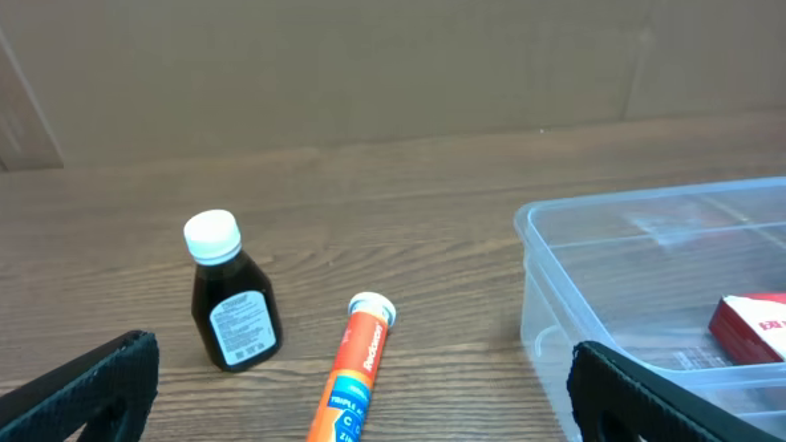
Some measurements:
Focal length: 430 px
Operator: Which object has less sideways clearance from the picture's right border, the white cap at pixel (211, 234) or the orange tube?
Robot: the orange tube
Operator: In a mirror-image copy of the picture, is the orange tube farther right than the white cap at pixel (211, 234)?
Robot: no
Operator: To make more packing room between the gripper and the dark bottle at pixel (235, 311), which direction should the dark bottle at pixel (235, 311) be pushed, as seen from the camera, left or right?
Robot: left
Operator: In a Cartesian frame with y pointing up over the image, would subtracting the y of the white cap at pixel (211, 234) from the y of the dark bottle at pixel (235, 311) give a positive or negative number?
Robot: negative
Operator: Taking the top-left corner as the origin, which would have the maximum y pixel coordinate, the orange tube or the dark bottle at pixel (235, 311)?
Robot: the orange tube
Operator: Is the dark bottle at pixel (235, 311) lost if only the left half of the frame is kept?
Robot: no
